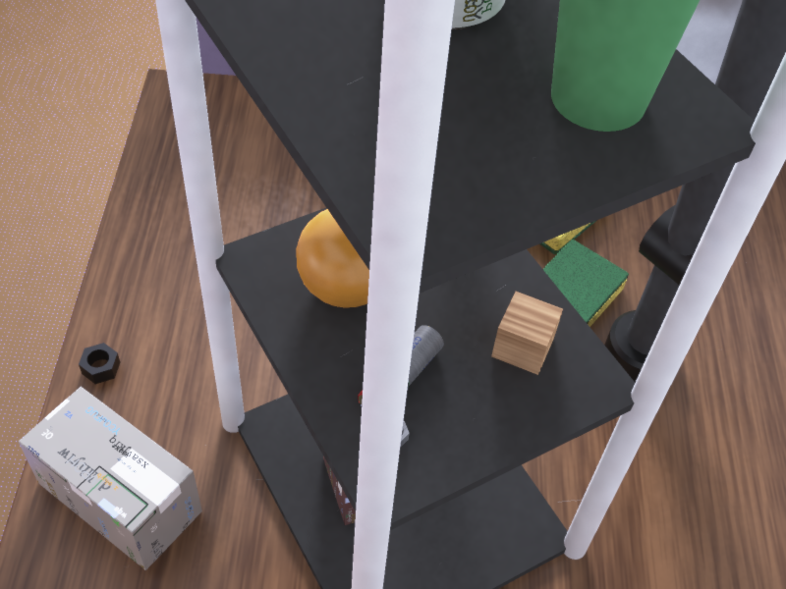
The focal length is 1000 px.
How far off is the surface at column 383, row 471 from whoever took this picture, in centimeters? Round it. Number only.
52

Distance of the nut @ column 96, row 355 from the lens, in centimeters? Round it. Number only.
96

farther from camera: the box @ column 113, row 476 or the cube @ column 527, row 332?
box

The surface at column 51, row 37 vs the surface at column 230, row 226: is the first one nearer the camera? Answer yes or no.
No

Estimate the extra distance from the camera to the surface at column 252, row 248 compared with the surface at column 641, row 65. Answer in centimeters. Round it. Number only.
29

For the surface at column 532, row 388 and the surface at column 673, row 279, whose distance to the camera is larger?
surface at column 673, row 279

